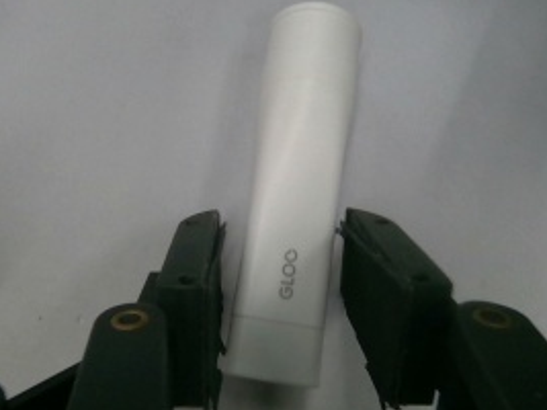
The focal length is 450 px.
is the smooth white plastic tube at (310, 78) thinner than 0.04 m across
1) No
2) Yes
2
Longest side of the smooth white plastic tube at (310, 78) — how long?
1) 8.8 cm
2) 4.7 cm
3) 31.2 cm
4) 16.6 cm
1
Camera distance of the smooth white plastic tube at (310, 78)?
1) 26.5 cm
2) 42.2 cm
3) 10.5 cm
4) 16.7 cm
3
